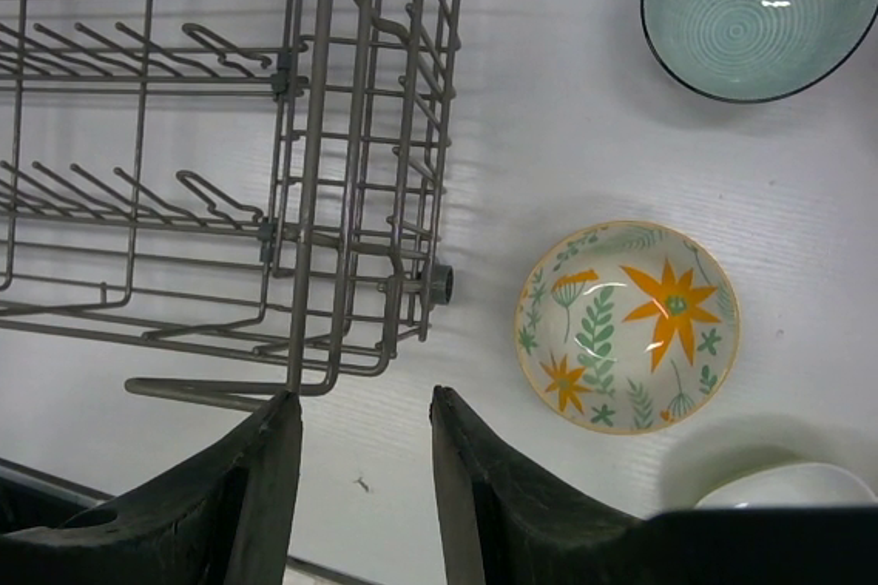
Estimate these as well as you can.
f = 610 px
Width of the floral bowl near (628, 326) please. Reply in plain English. In reality, the floral bowl near (628, 326) is 11.9 centimeters wide.
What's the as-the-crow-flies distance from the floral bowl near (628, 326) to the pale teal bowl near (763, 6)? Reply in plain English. The vector from the floral bowl near (628, 326) to the pale teal bowl near (763, 6) has a length of 19.4 centimeters.
